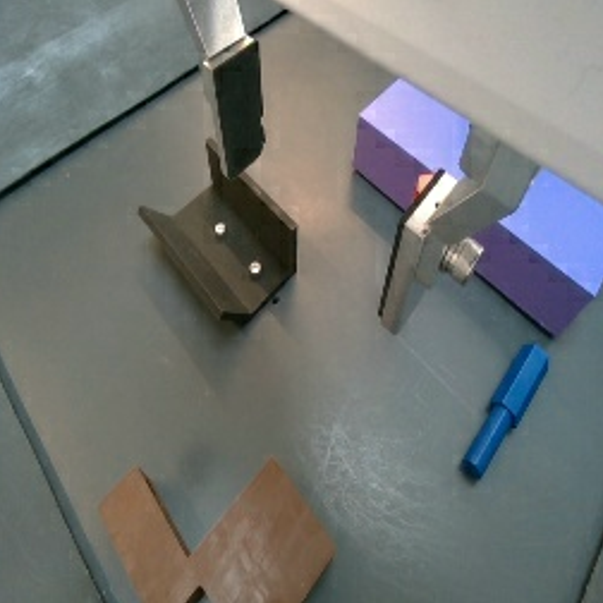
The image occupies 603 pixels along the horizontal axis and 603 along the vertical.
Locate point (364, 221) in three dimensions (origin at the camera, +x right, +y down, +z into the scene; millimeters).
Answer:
(65, -62, 384)

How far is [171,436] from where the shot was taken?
286 mm

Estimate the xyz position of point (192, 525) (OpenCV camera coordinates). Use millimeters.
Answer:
(-77, 119, 260)

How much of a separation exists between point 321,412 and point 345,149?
24.0cm

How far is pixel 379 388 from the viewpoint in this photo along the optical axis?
308mm

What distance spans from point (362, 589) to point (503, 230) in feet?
0.780

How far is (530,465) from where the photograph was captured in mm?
286

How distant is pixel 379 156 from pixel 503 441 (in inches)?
8.79

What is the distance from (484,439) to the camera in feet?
0.910

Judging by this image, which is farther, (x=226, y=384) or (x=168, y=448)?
(x=226, y=384)

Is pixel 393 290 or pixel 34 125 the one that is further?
pixel 34 125

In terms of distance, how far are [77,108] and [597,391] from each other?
1.812 feet

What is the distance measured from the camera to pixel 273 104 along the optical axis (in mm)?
460

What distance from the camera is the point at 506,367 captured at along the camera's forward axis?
1.049ft

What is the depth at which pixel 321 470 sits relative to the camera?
0.279 meters

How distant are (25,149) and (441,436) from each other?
0.461 meters

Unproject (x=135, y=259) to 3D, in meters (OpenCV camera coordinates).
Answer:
(-0.160, -0.030, 0.355)

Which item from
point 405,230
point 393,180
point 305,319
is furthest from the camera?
point 393,180

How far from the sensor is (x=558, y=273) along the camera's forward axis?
29.7cm

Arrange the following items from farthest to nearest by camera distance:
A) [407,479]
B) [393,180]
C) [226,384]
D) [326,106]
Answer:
1. [326,106]
2. [393,180]
3. [226,384]
4. [407,479]

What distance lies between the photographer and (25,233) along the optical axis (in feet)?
1.196

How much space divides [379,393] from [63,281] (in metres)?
0.298
